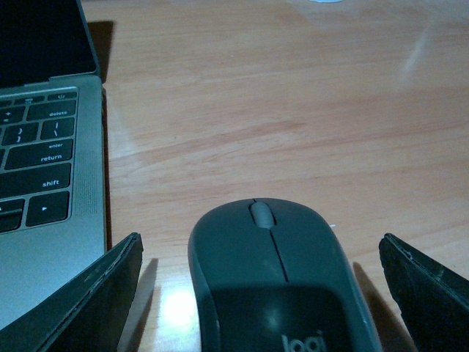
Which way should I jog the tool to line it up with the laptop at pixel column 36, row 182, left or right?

Hmm, left.

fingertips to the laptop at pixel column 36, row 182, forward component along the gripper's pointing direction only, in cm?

Around 4.7 centimetres to go.

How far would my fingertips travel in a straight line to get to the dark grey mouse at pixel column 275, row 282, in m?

Distance is 0.016 metres.

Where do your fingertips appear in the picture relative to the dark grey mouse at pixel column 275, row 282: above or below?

In the picture, the fingertips are above the dark grey mouse at pixel column 275, row 282.

